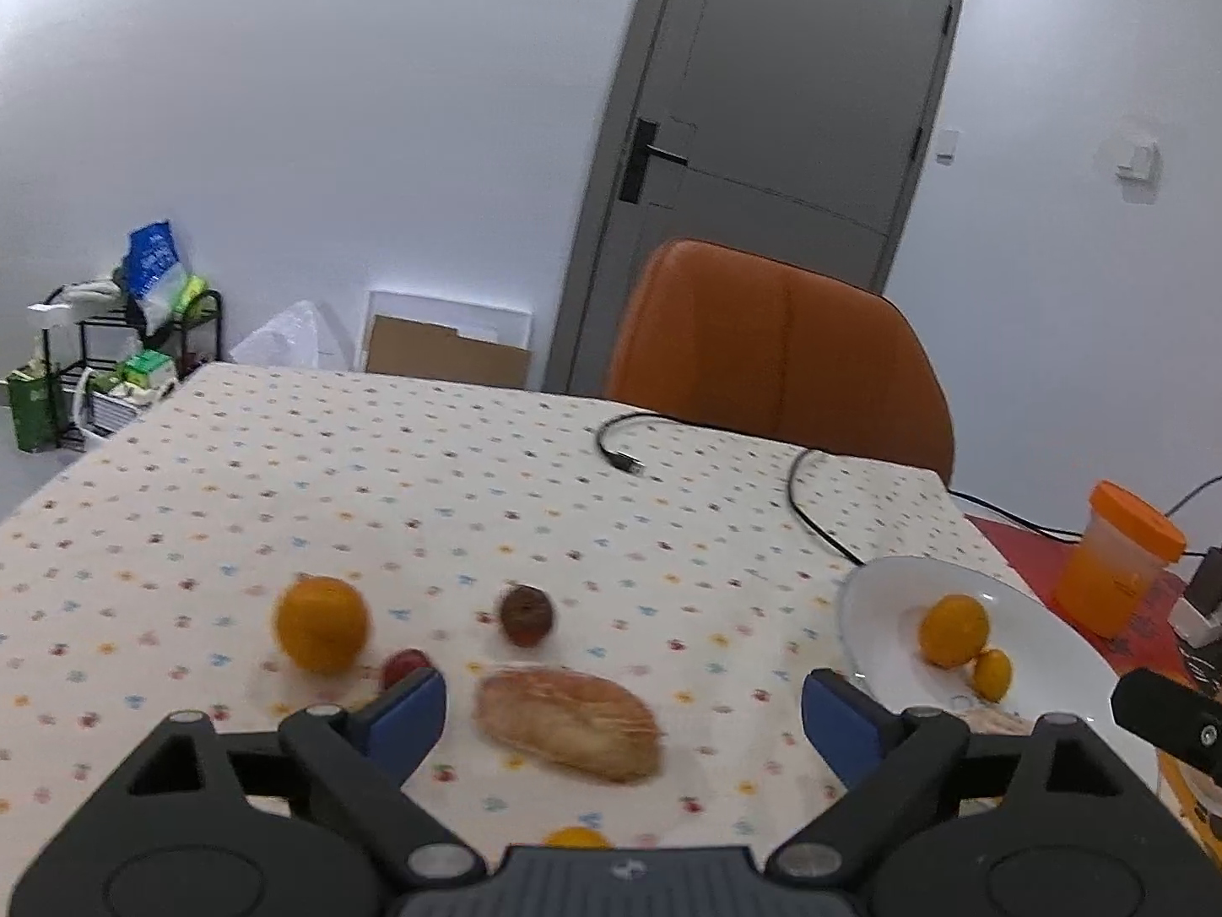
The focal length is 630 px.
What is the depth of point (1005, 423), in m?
1.13
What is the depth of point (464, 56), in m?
1.23
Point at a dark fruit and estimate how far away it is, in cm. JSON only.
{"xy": [527, 610], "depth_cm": 26.1}
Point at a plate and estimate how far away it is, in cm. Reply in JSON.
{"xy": [888, 595], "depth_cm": 32.2}
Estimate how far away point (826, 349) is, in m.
0.71
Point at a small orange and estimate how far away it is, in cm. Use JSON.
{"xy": [321, 618], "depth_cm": 21.0}
